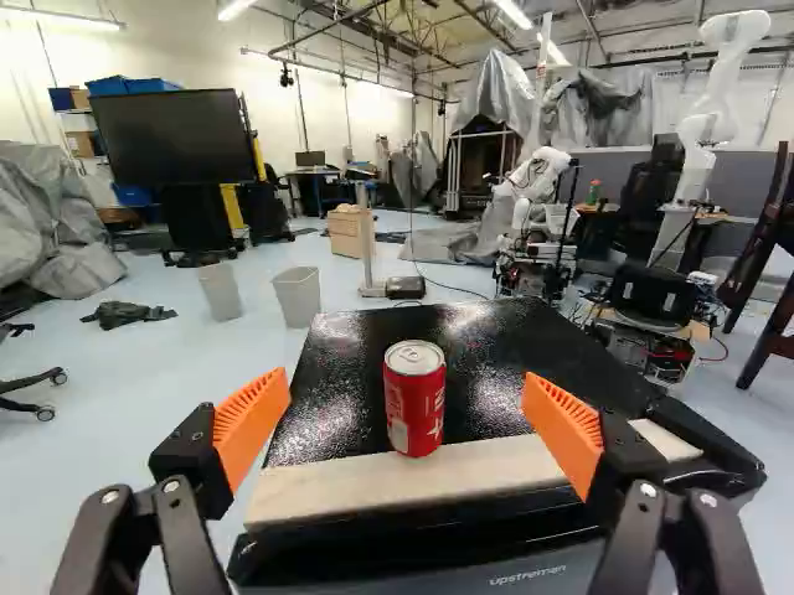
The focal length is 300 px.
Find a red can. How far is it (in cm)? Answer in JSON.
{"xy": [414, 371], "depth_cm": 26.1}
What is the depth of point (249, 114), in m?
5.566
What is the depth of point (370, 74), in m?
6.957
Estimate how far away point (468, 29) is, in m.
6.234
